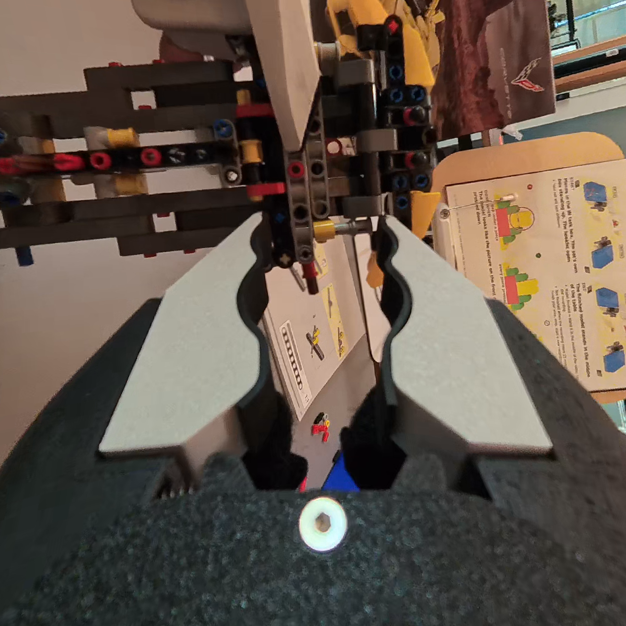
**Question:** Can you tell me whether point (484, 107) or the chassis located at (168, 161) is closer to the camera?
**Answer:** chassis located at (168, 161)

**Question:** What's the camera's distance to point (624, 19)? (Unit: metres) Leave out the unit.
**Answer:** 3.338

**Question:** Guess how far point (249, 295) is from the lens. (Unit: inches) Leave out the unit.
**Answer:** 3.9

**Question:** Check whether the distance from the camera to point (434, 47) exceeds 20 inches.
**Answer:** Nope

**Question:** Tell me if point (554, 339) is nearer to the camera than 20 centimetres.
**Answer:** Nope

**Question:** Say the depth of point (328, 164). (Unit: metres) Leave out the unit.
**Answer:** 0.147

